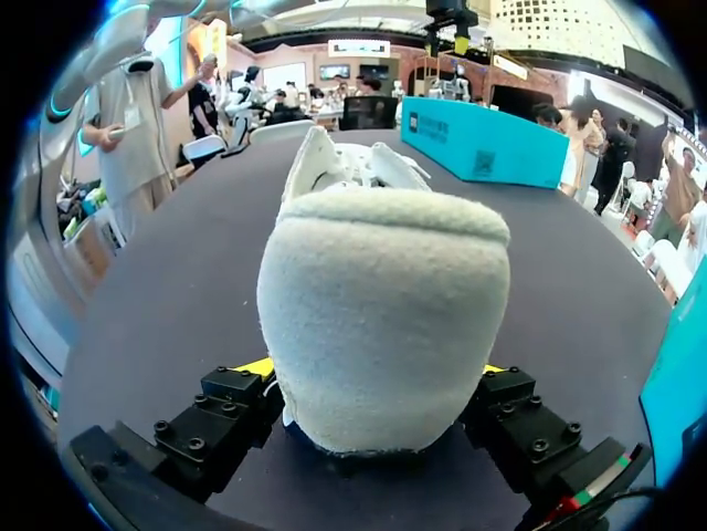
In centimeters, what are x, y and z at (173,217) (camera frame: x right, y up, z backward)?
(-34.8, 9.8, -29.9)

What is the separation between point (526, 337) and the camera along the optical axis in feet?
0.46

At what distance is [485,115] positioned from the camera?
0.28 m

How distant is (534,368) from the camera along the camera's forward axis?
12.2cm

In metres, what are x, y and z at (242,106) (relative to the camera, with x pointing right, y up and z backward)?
(-1.611, 2.107, -2.082)

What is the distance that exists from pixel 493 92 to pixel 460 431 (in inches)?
269.46

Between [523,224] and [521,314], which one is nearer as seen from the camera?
[521,314]

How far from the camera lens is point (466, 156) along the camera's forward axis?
336 millimetres

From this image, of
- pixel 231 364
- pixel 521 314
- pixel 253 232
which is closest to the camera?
pixel 231 364

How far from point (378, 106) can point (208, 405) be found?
2.06 m

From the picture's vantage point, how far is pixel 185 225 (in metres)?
0.27

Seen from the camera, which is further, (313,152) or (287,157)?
(287,157)

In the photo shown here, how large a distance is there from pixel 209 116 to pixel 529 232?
280.1cm

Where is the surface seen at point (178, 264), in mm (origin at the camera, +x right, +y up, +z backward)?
(-221, 8, -204)

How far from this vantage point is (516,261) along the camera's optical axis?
0.21 meters

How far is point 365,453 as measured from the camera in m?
0.06

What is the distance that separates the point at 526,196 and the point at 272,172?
493 millimetres

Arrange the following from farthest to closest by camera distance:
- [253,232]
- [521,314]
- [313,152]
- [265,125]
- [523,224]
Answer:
[265,125] > [523,224] > [253,232] > [521,314] > [313,152]

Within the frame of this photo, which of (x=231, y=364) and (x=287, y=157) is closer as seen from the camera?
(x=231, y=364)

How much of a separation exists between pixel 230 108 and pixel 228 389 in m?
3.39

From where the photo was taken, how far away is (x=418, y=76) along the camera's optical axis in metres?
4.83

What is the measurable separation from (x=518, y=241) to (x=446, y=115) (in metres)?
0.29

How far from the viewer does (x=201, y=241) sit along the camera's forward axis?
23.6 cm
